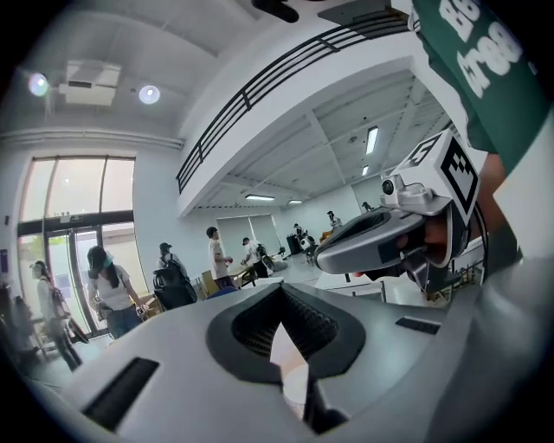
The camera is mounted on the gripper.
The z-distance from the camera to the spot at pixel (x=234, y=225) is 14.8 feet.
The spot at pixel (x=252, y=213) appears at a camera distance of 17.5 feet.
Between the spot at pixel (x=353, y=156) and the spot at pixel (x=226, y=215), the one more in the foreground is the spot at pixel (x=353, y=156).
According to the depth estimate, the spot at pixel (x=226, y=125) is 6.6 feet from the camera.
